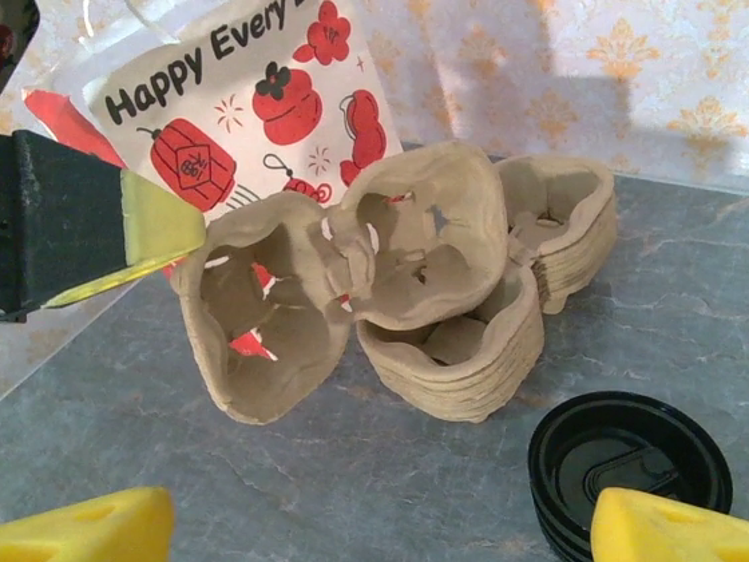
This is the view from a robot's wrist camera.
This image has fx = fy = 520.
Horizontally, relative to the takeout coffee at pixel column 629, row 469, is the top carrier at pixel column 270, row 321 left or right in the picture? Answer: left
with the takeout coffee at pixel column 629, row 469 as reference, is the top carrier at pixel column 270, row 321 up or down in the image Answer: up
